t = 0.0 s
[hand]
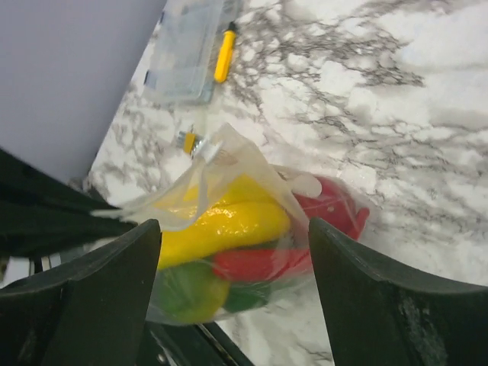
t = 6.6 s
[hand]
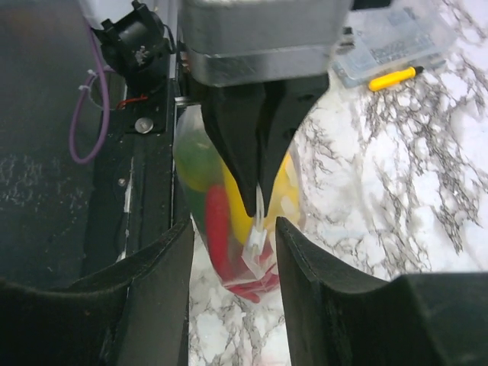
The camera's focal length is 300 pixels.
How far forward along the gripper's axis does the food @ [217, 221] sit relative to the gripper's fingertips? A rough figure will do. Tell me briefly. The food @ [217, 221] is 0.09 metres ahead.
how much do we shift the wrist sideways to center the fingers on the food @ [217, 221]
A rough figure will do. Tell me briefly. Best guess: 0.02 metres left.
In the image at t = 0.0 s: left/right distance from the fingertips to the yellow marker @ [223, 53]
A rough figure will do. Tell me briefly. Approximately 0.03 metres left.
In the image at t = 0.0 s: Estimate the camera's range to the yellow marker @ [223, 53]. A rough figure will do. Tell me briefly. The yellow marker @ [223, 53] sits about 0.48 metres away.
